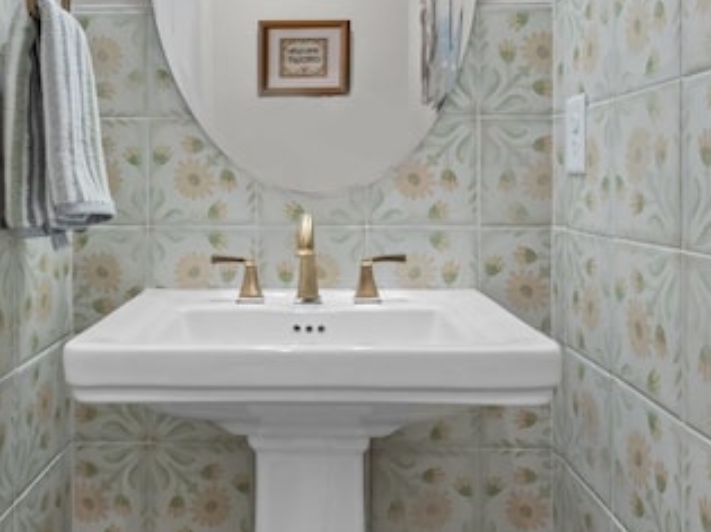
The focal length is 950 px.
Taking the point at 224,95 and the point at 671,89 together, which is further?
the point at 224,95

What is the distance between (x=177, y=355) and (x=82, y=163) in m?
0.34

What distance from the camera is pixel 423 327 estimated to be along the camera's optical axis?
1.59 metres

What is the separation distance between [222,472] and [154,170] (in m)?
0.57

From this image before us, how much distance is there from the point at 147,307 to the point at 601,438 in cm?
73

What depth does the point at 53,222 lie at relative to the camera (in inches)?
51.7

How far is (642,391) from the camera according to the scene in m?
1.29

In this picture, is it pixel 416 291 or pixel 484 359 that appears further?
pixel 416 291

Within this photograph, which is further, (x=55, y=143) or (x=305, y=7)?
(x=305, y=7)

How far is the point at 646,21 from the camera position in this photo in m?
1.24

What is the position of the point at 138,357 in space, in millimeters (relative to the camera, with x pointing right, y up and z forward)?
(-269, -113, 1167)

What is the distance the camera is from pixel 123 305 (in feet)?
5.48

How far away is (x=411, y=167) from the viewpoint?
173cm

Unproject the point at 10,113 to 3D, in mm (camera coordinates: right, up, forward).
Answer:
(-474, 208, 1256)

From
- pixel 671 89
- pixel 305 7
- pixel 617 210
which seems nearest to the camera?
pixel 671 89

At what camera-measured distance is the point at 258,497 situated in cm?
144

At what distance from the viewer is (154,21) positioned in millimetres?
1693

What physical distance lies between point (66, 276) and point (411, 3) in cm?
80

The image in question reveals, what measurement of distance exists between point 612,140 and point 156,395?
2.40 feet

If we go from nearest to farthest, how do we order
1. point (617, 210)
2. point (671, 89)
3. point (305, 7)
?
point (671, 89)
point (617, 210)
point (305, 7)

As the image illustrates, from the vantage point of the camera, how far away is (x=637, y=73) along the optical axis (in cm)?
128

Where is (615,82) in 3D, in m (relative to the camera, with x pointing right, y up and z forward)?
(0.37, 0.26, 1.37)

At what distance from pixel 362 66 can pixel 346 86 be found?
47mm
